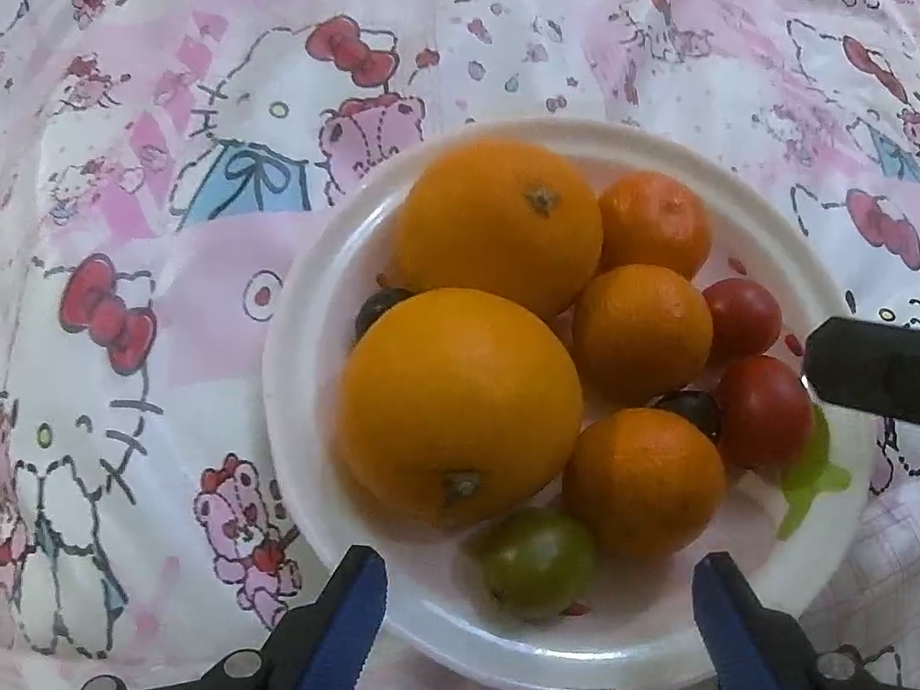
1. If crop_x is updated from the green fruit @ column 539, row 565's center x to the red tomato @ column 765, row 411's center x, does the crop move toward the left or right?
Right
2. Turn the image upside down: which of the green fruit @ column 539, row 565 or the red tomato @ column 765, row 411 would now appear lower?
The red tomato
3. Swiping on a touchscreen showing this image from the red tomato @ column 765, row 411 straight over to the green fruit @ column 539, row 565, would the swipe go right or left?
Left
